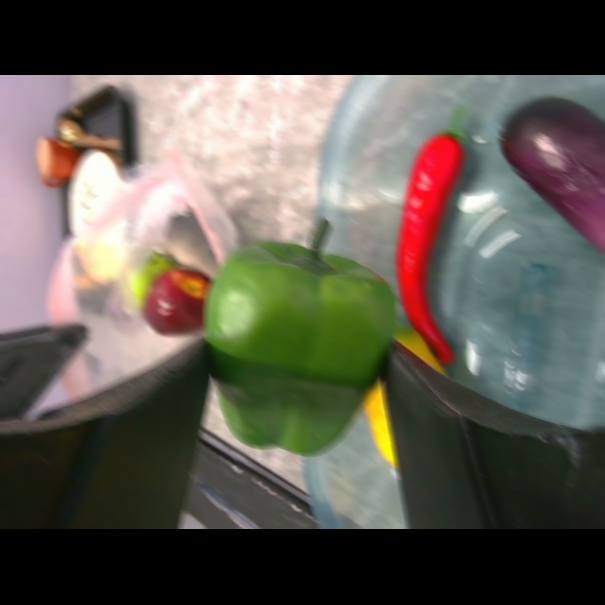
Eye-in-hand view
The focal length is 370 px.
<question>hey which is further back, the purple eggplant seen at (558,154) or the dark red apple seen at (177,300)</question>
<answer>I'd go with the dark red apple.</answer>
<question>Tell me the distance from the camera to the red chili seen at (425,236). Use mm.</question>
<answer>About 261 mm.</answer>
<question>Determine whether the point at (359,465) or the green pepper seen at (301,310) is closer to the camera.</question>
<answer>Looks like the green pepper seen at (301,310).</answer>
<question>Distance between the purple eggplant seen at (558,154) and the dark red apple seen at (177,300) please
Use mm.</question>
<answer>339 mm or so.</answer>
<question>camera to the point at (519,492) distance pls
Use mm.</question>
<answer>Estimated at 54 mm.</answer>
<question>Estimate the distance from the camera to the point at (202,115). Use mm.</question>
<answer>Approximately 437 mm.</answer>
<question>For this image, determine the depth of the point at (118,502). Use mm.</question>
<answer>Depth: 75 mm.</answer>
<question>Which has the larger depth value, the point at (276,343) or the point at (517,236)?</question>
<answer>Probably the point at (517,236).</answer>
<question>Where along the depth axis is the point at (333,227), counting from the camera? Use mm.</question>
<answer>Somewhere near 340 mm.</answer>
